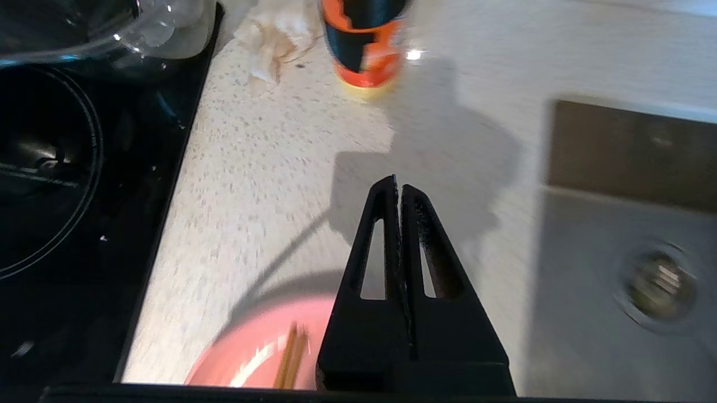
Question: Depth of the spot at <565, 352> from the viewer in metres? Format: JSON
Answer: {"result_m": 0.284}

Question: What's the depth of the plate at <252, 359> in this frame in metres? Format: JSON
Answer: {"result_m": 0.281}

Question: What's the distance to the spot at <542, 180> from the camera position in metres? Format: JSON
Answer: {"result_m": 0.310}

Question: Are the camera and the black hob at <66, 196> separated by more than 0.2 m? Format: JSON
Answer: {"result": true}

Question: Given 0.2 m, is the spot at <339, 250> nearer the camera than that? Format: JSON
Answer: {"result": false}

